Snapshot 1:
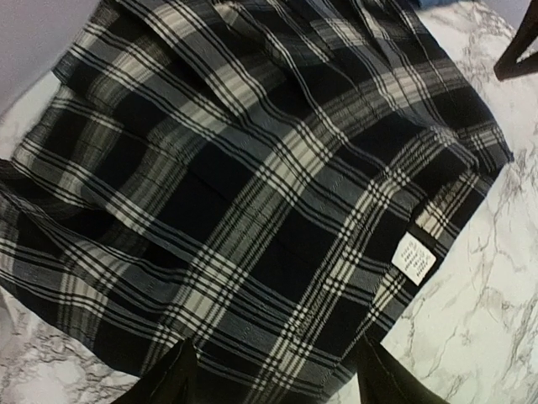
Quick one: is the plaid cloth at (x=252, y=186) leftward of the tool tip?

Yes

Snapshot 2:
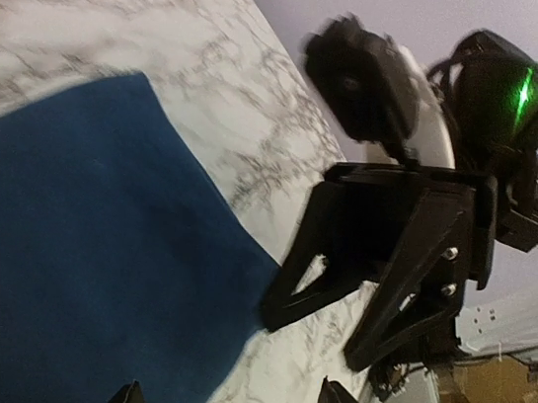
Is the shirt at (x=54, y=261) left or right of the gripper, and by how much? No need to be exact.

0.11 m to the left, approximately.

